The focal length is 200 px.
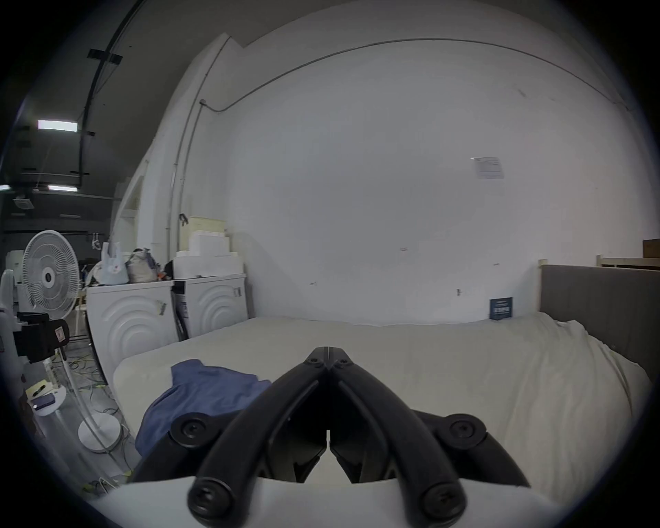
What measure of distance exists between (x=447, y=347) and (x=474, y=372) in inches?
9.16

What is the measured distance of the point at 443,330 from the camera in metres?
0.873

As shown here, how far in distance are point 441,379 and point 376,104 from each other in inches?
68.73

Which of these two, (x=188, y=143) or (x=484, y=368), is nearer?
(x=484, y=368)

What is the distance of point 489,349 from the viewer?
0.558m

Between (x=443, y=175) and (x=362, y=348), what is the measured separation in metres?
1.134

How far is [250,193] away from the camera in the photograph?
5.371ft

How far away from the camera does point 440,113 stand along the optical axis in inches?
39.14

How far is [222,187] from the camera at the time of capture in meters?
1.808

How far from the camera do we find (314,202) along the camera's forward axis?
4.536 feet

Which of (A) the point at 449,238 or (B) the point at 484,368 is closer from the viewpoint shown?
(B) the point at 484,368

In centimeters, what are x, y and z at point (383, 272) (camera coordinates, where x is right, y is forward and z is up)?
(33.8, 120.6, -5.4)

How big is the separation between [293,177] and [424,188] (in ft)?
3.241

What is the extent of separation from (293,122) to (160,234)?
1698 millimetres

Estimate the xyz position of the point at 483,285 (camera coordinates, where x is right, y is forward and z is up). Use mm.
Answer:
(941, 957, -130)

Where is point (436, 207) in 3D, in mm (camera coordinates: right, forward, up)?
(661, 1067, 356)

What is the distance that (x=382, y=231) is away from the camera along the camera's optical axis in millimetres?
1204

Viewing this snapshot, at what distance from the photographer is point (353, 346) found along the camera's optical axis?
2.717 ft

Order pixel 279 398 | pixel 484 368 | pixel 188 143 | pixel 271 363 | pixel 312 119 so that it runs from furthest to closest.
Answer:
pixel 188 143
pixel 312 119
pixel 271 363
pixel 484 368
pixel 279 398

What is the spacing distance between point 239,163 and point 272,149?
444 mm

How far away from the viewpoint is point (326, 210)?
1348mm

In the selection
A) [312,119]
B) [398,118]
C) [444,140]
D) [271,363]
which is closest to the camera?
[271,363]

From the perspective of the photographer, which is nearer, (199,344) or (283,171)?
(199,344)
